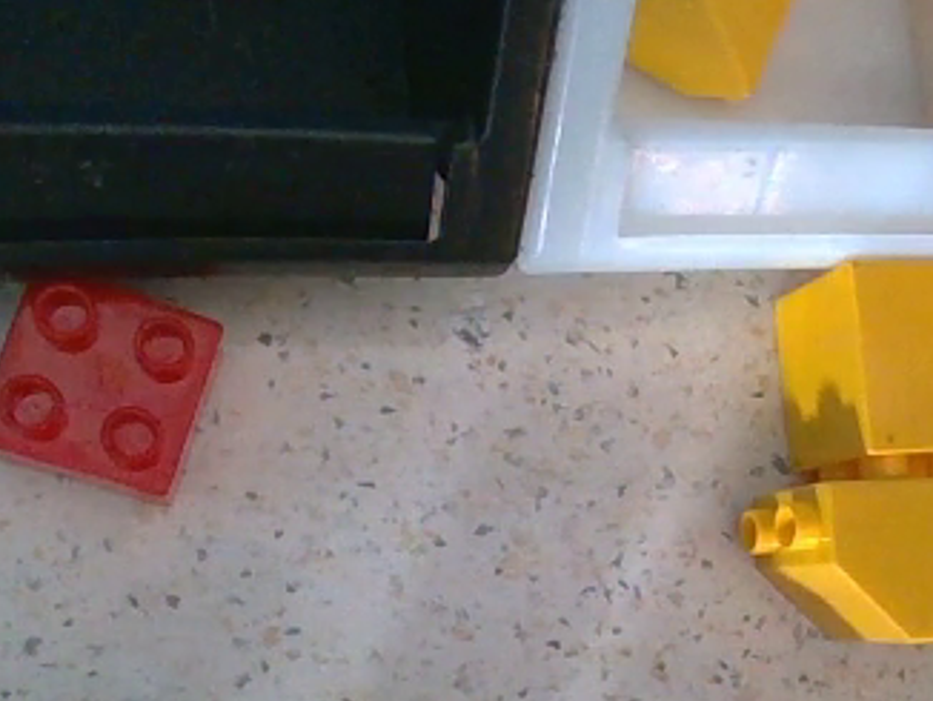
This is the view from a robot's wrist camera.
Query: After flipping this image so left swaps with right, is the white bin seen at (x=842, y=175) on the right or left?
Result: Left.
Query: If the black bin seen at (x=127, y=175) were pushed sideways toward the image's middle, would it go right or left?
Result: Right.
